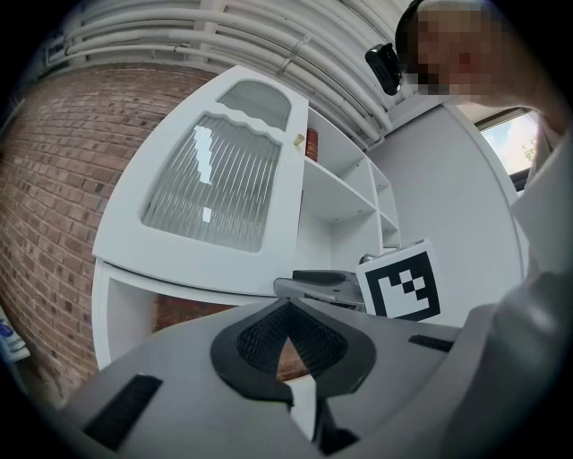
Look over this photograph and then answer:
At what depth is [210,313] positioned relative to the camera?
386 mm

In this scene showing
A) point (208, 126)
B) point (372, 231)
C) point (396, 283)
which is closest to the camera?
point (396, 283)

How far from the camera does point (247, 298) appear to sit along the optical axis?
0.596ft

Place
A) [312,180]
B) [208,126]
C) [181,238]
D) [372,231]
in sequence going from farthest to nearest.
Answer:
[372,231]
[312,180]
[208,126]
[181,238]

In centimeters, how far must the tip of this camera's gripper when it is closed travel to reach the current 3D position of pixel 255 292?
9.7

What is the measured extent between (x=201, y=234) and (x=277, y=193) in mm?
141

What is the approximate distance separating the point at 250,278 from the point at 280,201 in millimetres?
137

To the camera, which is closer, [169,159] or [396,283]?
[396,283]

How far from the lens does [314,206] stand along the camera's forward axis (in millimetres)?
528

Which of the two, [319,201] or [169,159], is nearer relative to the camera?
[169,159]

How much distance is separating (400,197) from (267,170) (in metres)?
1.193

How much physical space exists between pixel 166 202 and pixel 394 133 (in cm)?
180.6

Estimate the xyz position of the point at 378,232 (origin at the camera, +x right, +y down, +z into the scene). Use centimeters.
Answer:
(35.0, 0.8, 46.2)

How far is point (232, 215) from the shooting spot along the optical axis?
0.193 metres

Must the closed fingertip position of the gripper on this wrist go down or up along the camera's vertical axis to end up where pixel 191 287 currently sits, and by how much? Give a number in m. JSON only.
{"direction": "down", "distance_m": 0.021}

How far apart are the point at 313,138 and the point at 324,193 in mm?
237

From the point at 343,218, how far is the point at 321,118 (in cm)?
44.0

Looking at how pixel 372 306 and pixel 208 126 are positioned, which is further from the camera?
pixel 208 126

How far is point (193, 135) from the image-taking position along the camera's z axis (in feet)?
0.586

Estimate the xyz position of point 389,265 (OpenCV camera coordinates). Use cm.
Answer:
(7.3, 2.5, 8.1)

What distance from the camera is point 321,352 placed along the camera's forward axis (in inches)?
2.56

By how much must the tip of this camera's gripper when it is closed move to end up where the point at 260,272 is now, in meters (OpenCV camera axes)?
(-0.046, 0.009, 0.083)

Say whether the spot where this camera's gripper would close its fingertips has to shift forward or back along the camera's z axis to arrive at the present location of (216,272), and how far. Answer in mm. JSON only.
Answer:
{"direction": "forward", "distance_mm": 53}

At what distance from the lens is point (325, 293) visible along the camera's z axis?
0.405 feet

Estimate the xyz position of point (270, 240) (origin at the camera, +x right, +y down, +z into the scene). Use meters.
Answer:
(-0.025, 0.016, 0.211)

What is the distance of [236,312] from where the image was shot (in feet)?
0.269

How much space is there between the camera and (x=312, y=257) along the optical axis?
56.7cm
